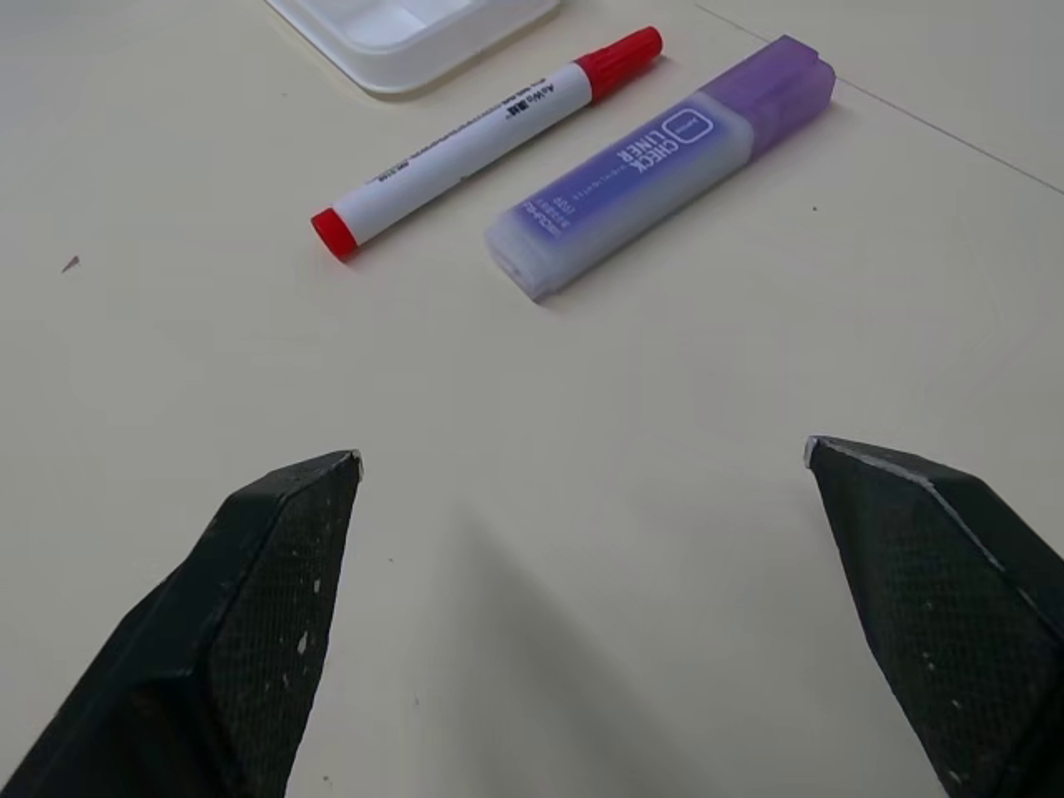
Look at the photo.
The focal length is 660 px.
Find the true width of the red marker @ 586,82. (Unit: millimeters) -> 14mm or so.
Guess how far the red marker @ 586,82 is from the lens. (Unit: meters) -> 0.211m from the camera.
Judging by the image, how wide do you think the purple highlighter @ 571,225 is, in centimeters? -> Somewhere near 2.6cm.
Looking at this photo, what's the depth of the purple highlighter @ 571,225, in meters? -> Looks like 0.178m.
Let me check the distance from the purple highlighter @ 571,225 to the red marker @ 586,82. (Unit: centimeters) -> Somewhere around 6.5cm.
